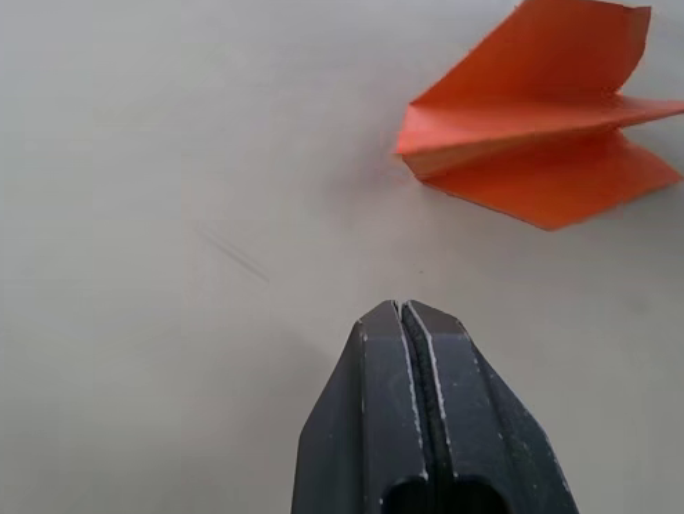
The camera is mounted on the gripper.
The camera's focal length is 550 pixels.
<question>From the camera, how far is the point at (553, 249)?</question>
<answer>Around 17.9 centimeters.</answer>
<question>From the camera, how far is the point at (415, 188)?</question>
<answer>Around 18.9 centimeters.</answer>
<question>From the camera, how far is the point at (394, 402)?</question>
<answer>Around 6.4 centimeters.</answer>
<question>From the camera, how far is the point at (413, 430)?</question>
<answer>Around 6.1 centimeters.</answer>
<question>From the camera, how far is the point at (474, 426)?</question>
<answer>Around 6.1 centimeters.</answer>
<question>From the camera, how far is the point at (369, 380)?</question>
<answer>Around 6.6 centimeters.</answer>
